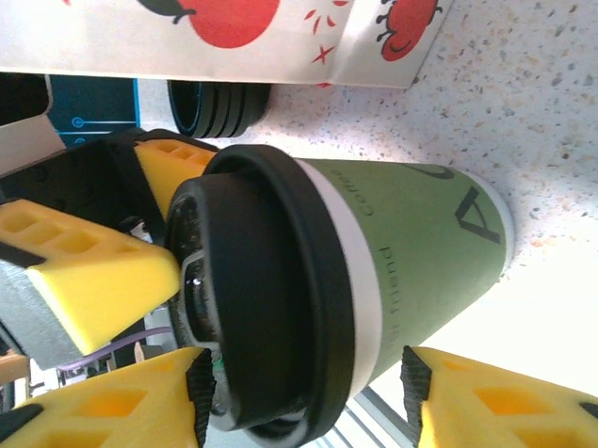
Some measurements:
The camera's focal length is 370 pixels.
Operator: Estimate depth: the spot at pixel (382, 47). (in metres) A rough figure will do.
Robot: about 0.16 m
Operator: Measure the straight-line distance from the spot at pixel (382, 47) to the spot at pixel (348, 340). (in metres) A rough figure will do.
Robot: about 0.12 m
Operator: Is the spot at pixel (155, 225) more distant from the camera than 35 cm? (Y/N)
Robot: N
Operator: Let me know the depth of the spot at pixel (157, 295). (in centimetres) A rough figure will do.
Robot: about 12 cm
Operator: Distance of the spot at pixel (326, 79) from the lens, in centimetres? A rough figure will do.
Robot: about 15 cm
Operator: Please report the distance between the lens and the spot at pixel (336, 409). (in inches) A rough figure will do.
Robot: about 4 in
